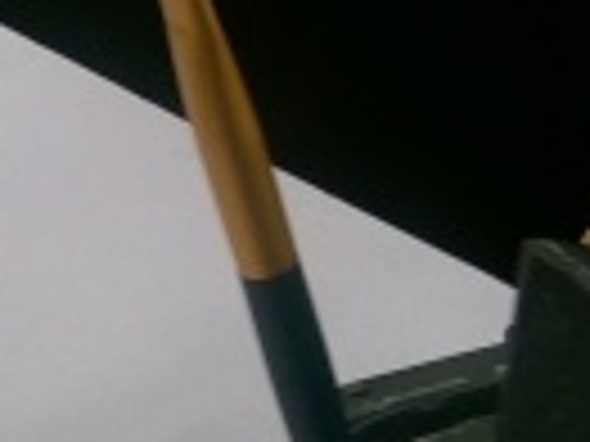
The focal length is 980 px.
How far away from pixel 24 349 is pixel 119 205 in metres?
0.131

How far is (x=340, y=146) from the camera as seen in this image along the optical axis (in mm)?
1060

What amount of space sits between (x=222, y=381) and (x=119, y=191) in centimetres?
13.7

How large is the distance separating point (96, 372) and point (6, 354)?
0.031 m

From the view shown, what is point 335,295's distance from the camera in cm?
44.1

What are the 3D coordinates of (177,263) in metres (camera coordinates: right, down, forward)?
(-0.050, 0.018, 0.413)

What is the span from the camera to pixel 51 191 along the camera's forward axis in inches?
16.84

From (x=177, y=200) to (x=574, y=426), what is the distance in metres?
0.379

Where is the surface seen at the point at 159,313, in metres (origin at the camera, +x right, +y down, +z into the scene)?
(-0.052, 0.035, 0.372)

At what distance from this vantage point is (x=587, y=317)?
9.5 centimetres

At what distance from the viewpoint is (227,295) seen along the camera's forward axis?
1.331 ft

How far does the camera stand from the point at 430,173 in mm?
1012

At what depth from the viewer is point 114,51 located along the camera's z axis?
1216 mm

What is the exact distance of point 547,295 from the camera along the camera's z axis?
10.1 centimetres

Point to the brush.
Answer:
(276,308)
